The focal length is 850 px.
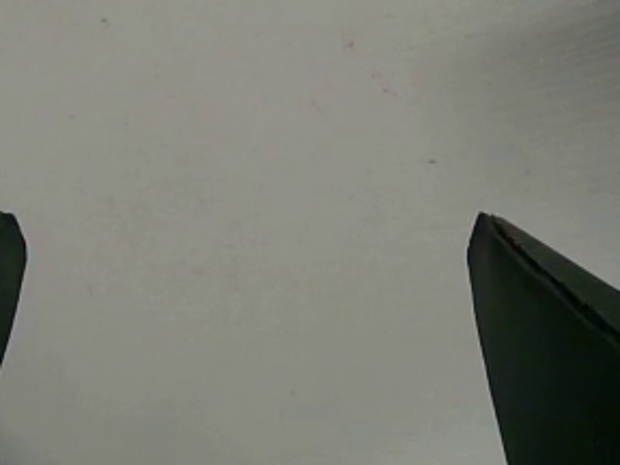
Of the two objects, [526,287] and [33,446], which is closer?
[526,287]

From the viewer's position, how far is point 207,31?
34.1cm

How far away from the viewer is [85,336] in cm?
53.9

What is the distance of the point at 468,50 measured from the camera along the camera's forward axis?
28.1cm

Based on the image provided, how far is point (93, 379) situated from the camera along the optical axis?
563 mm

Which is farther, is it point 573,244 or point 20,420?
point 20,420

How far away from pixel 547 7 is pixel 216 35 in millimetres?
140

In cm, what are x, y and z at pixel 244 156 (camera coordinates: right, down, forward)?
(-2.9, -3.4, 36.9)

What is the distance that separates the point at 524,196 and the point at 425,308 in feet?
0.251

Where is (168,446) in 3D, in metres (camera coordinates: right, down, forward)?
(-0.090, 0.135, 0.549)

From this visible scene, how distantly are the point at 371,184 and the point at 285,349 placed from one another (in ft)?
0.409

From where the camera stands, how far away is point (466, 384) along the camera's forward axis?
36.8cm

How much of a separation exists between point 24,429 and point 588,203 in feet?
1.734

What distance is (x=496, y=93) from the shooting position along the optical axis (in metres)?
0.284

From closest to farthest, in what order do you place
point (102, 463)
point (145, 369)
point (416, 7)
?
point (416, 7) → point (145, 369) → point (102, 463)

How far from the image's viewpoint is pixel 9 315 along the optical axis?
5.57 inches

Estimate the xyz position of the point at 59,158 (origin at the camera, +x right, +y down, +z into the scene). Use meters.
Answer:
(-0.136, -0.040, 0.450)

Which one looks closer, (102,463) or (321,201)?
(321,201)

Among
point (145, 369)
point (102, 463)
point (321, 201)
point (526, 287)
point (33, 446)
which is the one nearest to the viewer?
point (526, 287)

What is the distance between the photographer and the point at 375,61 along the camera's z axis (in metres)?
0.304

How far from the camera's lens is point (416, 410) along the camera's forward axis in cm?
39.5

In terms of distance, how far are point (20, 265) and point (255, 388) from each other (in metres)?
0.320

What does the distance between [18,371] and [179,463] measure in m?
0.156
